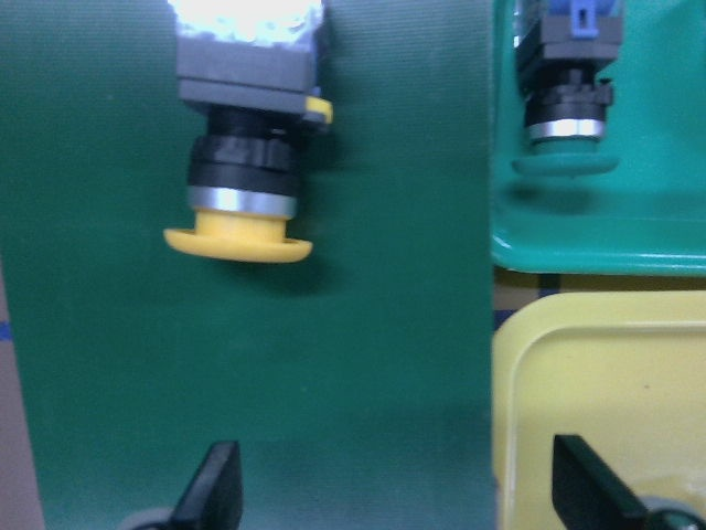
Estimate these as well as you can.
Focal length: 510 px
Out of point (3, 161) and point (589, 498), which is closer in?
point (589, 498)
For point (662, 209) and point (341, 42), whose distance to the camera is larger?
point (662, 209)
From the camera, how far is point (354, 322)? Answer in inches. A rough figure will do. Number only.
6
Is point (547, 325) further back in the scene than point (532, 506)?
nope
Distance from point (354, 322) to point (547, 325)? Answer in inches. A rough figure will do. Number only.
3
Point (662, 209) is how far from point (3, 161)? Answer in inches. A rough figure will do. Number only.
10
